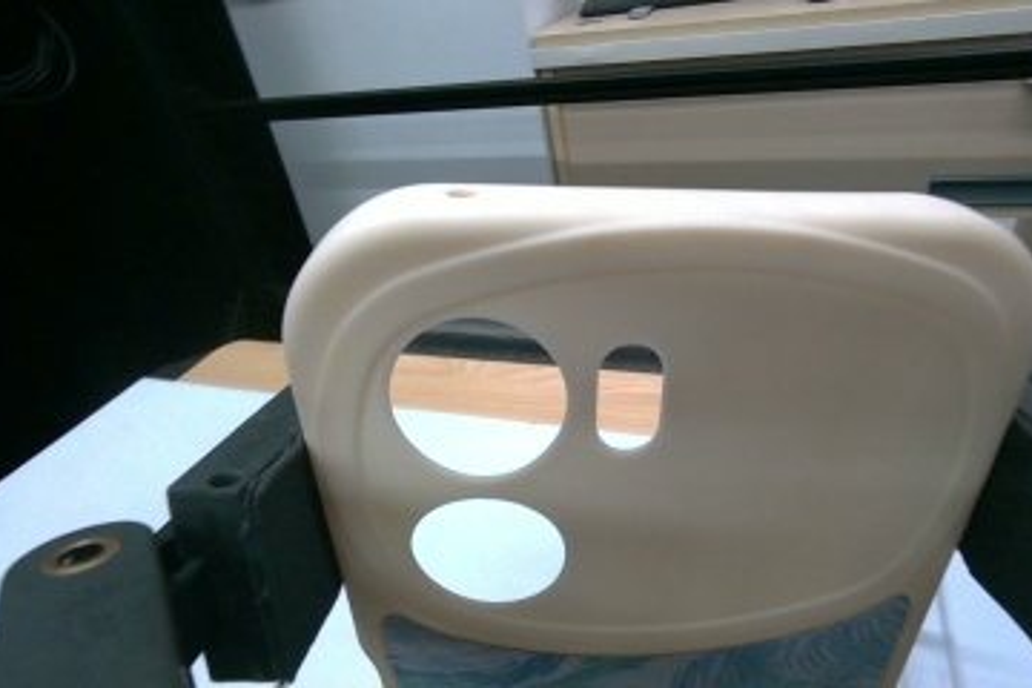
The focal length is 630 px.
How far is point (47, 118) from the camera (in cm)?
119.4
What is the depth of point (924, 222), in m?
0.06
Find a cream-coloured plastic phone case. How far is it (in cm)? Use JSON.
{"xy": [835, 311], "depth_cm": 6.4}
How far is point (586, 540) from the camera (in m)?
0.08
